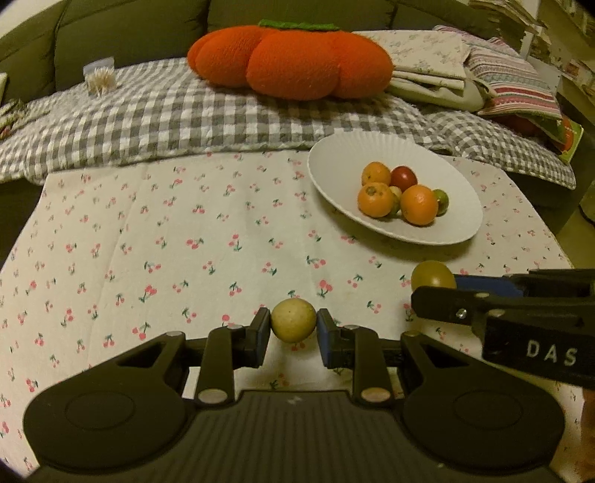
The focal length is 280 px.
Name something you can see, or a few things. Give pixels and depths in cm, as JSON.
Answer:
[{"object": "orange pumpkin cushion", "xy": [290, 63], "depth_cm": 30.4}, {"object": "pale yellow round fruit", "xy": [293, 320], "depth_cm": 14.2}, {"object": "grey checked blanket", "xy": [149, 119], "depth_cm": 32.4}, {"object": "cherry-print cloth", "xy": [186, 230], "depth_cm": 26.2}, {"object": "white ribbed plate", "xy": [335, 167], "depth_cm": 31.2}]

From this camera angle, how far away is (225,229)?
0.26 m

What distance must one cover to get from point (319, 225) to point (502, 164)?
1.506ft

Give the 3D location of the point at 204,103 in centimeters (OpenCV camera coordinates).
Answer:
(-12.9, -21.1, 34.5)

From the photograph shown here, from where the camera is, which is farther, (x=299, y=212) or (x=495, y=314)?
(x=299, y=212)

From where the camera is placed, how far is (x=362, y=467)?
38 millimetres

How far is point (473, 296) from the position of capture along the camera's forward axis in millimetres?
105

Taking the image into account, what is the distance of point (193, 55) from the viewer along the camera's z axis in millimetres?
366

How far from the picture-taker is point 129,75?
51.5cm

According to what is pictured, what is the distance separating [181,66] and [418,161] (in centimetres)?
60.3

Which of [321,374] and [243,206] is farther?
[243,206]

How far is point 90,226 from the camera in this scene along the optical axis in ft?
0.83

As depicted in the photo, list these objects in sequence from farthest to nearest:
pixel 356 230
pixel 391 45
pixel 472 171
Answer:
pixel 391 45
pixel 472 171
pixel 356 230

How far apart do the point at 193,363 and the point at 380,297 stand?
0.17 metres

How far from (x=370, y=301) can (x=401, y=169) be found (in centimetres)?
17.1

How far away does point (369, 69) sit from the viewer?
337mm

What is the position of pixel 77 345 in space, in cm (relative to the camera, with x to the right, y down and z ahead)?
(-18.1, 8.0, 16.9)

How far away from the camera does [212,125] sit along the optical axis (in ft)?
1.11
